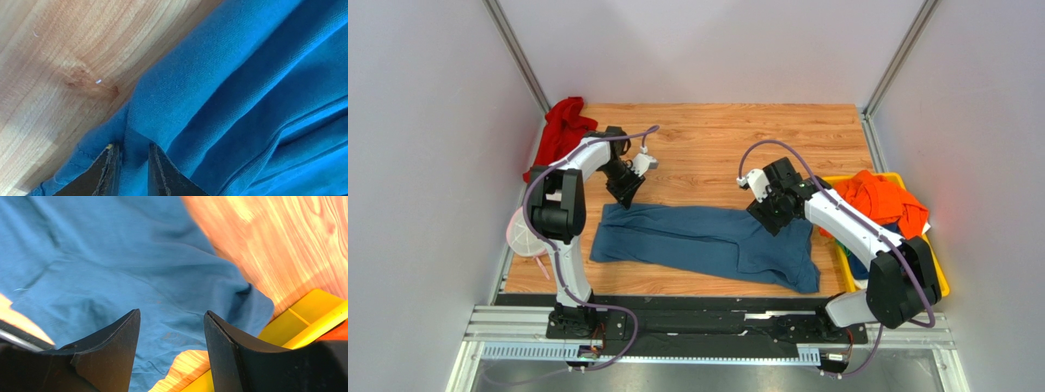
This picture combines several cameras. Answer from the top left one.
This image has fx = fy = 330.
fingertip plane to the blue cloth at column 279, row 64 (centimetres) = 2
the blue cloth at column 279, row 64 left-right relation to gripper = right
